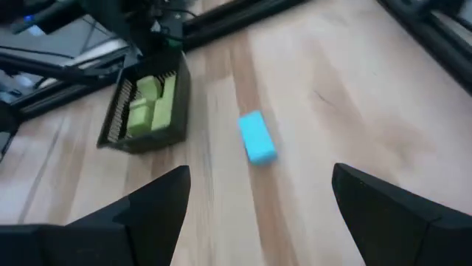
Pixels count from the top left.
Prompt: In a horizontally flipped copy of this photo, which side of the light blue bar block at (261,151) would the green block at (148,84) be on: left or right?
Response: right

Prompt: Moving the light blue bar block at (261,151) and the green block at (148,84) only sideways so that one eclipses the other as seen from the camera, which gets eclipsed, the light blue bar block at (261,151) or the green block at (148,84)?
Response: the green block

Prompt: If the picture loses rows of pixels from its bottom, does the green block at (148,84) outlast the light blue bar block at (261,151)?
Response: yes

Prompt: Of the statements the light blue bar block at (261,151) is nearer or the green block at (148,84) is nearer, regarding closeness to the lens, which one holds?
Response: the light blue bar block is nearer

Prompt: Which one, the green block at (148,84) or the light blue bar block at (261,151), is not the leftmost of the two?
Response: the light blue bar block

